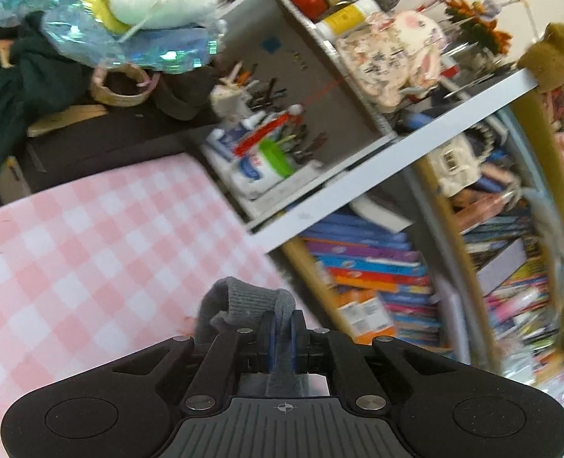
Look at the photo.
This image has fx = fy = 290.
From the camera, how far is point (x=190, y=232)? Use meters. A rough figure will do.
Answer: 0.37 m.
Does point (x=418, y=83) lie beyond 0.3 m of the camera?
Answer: Yep.
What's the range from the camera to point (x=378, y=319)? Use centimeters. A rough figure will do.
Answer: 56 cm.
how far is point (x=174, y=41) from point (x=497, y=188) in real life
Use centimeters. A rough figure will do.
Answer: 60 cm.
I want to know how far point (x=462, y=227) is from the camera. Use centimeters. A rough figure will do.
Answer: 47 cm.
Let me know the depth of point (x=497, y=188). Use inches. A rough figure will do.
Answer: 18 in.
